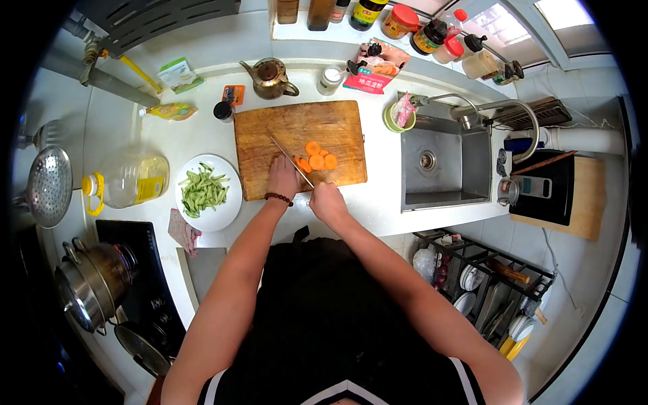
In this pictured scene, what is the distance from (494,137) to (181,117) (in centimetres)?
136.7

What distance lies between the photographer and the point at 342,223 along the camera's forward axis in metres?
0.45

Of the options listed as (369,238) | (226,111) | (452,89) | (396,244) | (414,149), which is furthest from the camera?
(396,244)

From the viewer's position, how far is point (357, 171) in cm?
65.2

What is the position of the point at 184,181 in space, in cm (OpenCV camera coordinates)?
(-46.6, -5.1, 54.8)

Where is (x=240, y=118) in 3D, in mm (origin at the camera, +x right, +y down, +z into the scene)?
(-266, -240, 551)

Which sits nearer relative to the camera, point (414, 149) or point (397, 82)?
point (397, 82)

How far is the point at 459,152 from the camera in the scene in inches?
39.51

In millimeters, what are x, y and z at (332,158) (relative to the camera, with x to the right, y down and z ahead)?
(11, -119, 623)

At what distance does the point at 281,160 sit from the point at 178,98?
0.45 metres

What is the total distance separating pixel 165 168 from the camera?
20.33 inches

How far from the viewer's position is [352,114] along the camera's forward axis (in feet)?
2.03

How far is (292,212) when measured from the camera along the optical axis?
68.4 cm

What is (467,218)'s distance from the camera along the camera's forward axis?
810mm

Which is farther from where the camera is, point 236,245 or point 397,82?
point 397,82

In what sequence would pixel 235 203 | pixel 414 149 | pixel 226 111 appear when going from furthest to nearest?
pixel 414 149, pixel 235 203, pixel 226 111

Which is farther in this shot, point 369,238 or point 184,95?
point 184,95

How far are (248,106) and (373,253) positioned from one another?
0.56m

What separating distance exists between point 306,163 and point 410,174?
1.901 ft

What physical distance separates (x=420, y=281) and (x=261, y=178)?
50.2 cm

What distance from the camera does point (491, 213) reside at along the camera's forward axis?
2.749 ft

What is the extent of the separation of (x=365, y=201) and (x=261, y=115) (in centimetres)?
43.4

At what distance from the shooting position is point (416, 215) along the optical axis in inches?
29.36
